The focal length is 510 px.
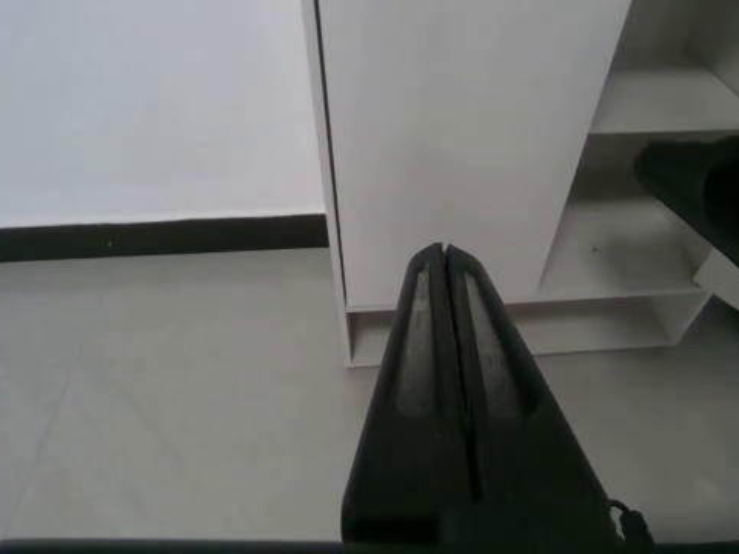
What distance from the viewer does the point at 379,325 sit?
2.787 feet

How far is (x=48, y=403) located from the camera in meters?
0.795

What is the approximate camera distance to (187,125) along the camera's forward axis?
813 mm

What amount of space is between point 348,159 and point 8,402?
0.683 meters

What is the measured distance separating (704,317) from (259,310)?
81.2 cm

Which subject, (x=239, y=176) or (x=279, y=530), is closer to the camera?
(x=279, y=530)

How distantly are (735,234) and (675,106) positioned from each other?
1.051ft

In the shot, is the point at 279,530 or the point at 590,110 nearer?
the point at 590,110

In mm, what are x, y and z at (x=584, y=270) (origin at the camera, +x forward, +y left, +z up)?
(748, -331, 11)

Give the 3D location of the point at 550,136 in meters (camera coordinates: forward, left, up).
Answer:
(0.524, -0.194, 0.152)

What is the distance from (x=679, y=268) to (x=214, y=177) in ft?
2.560

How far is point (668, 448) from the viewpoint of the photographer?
28.82 inches

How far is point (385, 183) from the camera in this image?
0.556 meters

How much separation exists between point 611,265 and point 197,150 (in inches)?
27.38

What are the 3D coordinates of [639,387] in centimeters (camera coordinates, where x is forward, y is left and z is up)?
(79.7, -45.0, -18.4)

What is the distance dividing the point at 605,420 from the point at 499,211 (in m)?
0.412

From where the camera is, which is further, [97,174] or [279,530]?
[97,174]

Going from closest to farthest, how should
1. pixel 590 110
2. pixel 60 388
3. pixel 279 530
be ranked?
pixel 590 110, pixel 279 530, pixel 60 388

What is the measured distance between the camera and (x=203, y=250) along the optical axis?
973 millimetres

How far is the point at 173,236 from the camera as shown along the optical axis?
94.6 cm

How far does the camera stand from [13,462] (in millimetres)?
741

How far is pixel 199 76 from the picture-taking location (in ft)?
2.501

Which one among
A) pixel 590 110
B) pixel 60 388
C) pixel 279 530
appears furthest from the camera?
pixel 60 388
